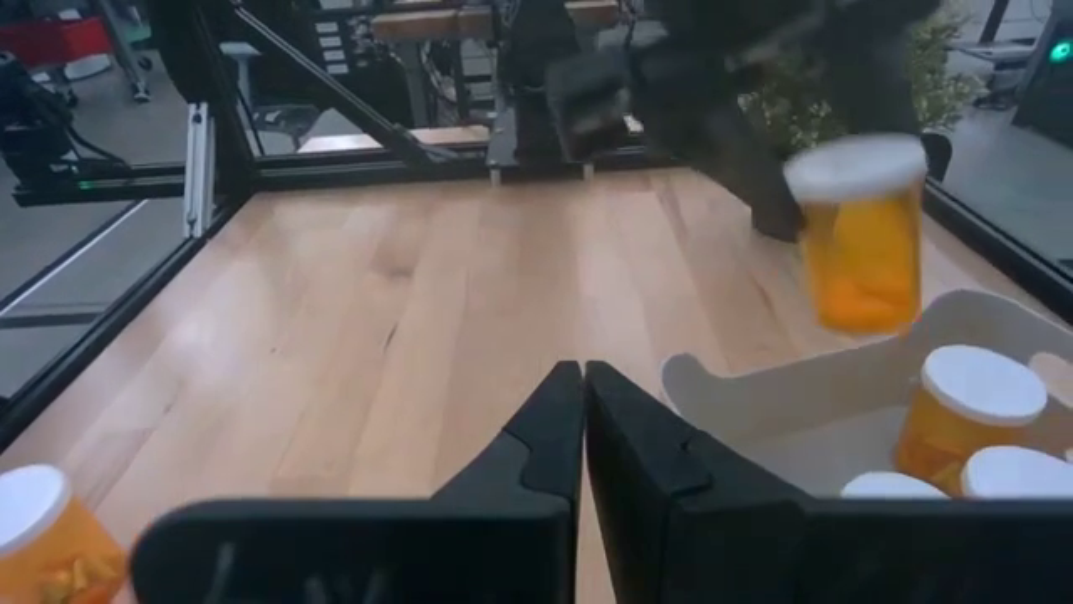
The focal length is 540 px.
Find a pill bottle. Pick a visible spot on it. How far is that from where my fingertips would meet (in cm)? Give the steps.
Where the fingertips would meet: at (584, 394), depth ≈ 10.9 cm
Pill bottle: at (855, 178), depth ≈ 19.3 cm
Ahead = object depth - fingertip depth = 19.3 - 10.9 = 8.4 cm
Right of the fingertips ≈ 10.6 cm
Down from the fingertips ≈ -6.3 cm
Total distance = sqrt(ahead^2 + right^2 + down^2) = sqrt(8.4^2 + 10.6^2 + (-6.3)^2) = 14.9 cm
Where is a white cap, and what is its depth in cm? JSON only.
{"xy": [984, 386], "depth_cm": 24.9}
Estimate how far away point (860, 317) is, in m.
0.21
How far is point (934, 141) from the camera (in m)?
0.56
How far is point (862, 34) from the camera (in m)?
0.21
